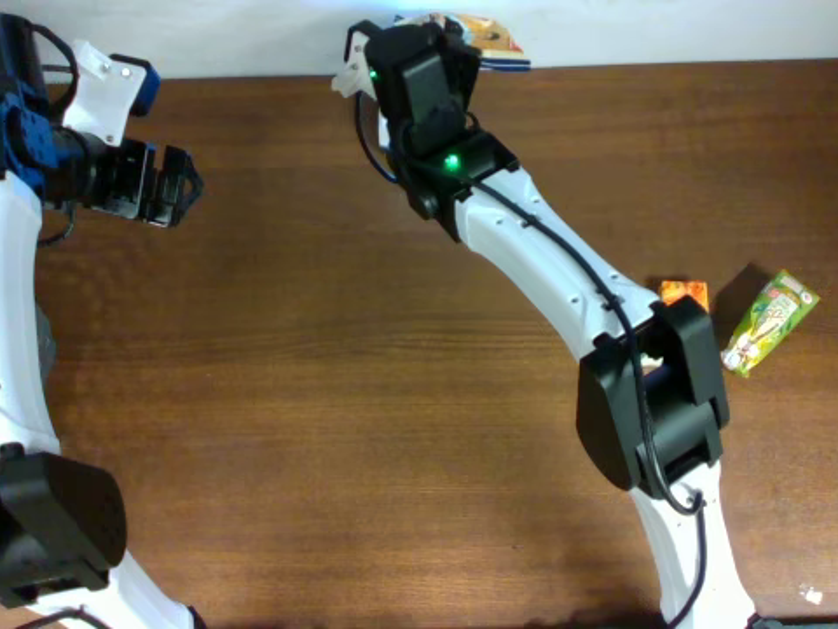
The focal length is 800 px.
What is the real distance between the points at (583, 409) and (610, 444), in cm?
3.0
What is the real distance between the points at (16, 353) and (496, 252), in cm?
34.7
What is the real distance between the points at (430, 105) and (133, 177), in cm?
25.1
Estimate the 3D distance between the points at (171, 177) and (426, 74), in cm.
23.0
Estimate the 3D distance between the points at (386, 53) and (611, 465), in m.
0.367
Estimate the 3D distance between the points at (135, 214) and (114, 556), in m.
0.289
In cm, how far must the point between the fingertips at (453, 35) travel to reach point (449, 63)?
10.3
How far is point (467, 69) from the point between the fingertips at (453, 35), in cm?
10.6
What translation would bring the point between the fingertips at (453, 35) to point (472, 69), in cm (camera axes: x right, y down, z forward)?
1.4, 6.2, -8.7
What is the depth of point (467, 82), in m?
0.764
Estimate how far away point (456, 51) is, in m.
0.740
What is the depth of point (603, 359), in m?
0.517
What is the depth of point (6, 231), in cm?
47.6
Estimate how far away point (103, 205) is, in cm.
66.6
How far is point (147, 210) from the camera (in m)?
0.674
